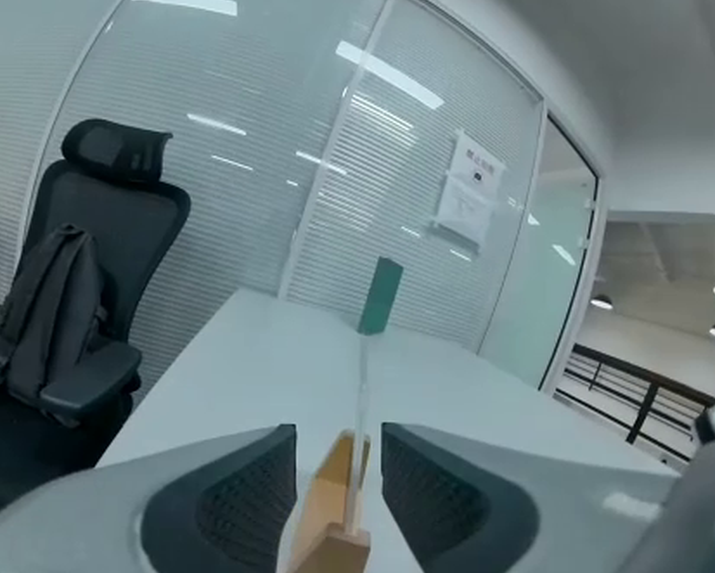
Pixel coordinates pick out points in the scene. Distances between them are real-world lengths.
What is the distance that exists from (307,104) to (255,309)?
2.572ft

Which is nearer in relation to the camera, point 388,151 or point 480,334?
point 388,151

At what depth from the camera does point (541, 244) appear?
1.434m

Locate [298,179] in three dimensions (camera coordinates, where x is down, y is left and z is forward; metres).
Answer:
(-0.398, 0.214, 0.913)

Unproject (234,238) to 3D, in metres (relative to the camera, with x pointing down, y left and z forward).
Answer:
(-0.176, 0.437, 0.871)

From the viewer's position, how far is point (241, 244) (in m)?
0.883

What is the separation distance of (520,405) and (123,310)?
1.012m

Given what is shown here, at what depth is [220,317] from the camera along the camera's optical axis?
52.7cm

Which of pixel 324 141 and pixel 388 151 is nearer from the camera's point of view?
pixel 324 141

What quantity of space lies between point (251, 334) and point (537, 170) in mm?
1654

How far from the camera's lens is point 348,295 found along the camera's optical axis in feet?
3.400

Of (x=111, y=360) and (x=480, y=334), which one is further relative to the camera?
(x=480, y=334)

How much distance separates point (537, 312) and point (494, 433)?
4.866 feet

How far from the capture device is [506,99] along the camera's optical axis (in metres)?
1.170

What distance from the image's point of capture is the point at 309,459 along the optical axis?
0.714 ft

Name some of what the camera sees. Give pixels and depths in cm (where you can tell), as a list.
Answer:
- thin card (362, 402)
- green block (380, 295): 84.3 cm
- holder (324, 532)

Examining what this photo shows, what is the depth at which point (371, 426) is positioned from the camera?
30.8cm

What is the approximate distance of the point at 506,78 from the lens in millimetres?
1156
